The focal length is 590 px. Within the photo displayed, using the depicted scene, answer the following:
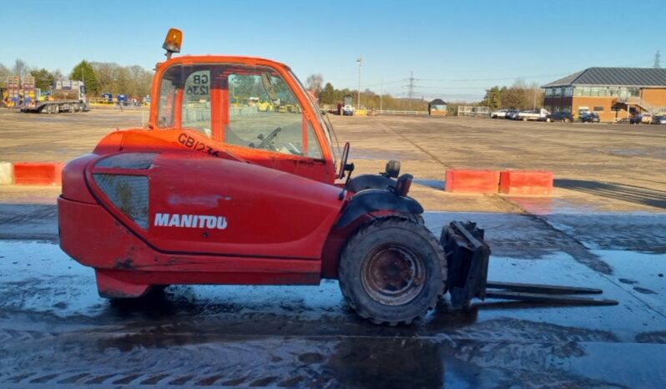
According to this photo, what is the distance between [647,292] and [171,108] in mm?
5008

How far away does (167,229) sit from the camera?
4.58 meters

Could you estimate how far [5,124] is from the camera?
3869 centimetres

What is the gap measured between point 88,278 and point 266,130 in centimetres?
249

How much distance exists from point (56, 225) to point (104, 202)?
4.67m

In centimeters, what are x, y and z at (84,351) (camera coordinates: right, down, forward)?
(-181, 114, 430)

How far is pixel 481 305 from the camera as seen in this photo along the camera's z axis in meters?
5.42

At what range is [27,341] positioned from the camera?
446cm

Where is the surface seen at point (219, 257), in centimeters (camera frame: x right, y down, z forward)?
(-89, 49, 461)

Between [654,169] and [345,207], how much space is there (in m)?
17.7

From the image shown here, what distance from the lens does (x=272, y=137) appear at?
17.4 ft

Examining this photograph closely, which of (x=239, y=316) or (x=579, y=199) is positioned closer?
(x=239, y=316)

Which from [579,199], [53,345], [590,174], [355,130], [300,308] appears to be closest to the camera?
[53,345]

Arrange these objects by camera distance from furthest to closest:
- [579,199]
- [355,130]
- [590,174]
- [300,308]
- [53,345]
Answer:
[355,130] → [590,174] → [579,199] → [300,308] → [53,345]

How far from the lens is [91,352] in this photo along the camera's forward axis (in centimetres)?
427

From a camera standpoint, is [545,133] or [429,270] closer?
[429,270]

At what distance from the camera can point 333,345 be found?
446cm

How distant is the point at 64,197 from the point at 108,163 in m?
0.49

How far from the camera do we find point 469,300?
16.7 feet

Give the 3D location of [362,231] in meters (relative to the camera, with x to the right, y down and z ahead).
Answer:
(0.23, 0.29, 4.65)

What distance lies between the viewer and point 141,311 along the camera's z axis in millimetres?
5078

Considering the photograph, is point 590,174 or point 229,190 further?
point 590,174

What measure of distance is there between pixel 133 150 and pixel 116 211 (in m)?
0.65
